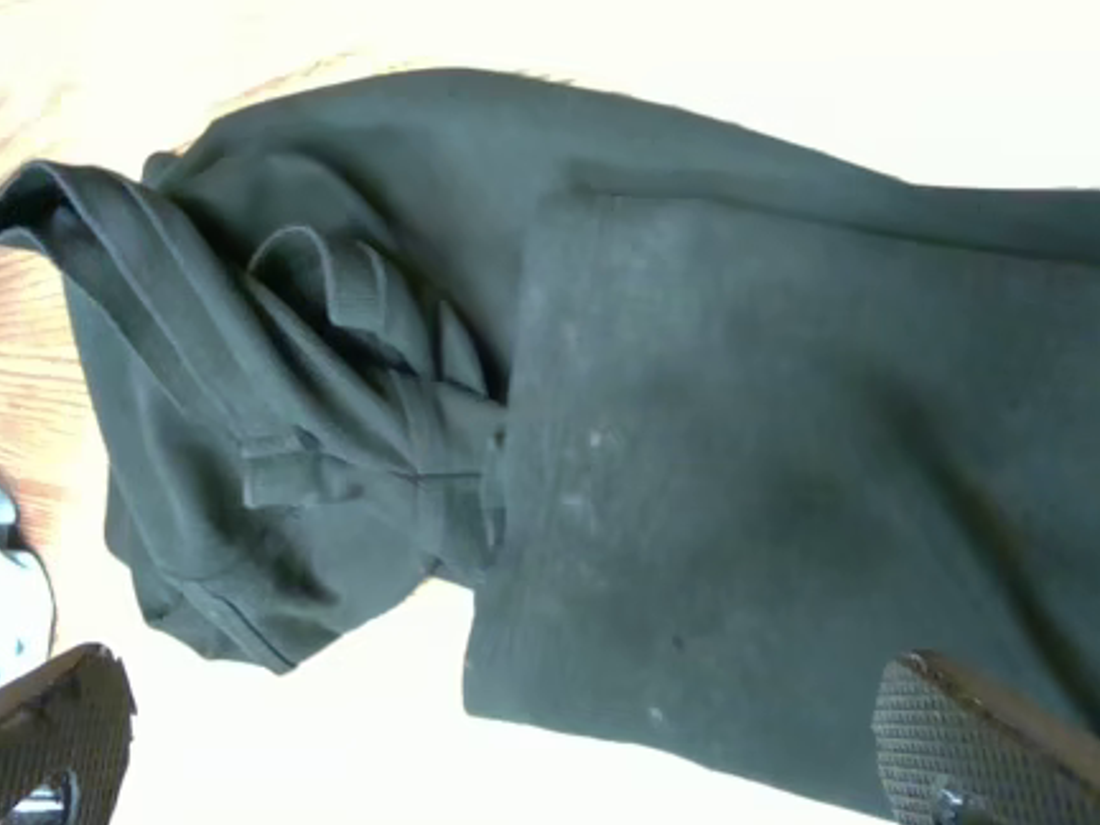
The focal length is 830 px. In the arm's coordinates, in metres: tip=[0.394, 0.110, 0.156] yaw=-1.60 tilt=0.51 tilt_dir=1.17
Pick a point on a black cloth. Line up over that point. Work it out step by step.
Black cloth: pixel (800, 416)
Where the gripper would land: (758, 399)
Gap right in the image ≈ 0.011 m
Gap up in the image ≈ -0.004 m
Image right, in the arm's axes = (cos(yaw), sin(yaw)) = (cos(-1.60), sin(-1.60)) = (-0.029, -1.000)
Image up, in the arm's axes = (-sin(yaw), cos(yaw)) = (1.000, -0.029)
Move = gap right × image right + gap up × image up = 0.011 × (-0.029, -1.000) + (-0.004) × (1.000, -0.029) = (-0.004, -0.011) m
Goal = tip + move = (0.394, 0.110) + (-0.004, -0.011) = (0.390, 0.099) m
Distance to move = √((-0.004)² + (-0.011)²) = 0.012 m
Lined up to begin with (within 0.02 m)? 0.012 < 0.02, so yes
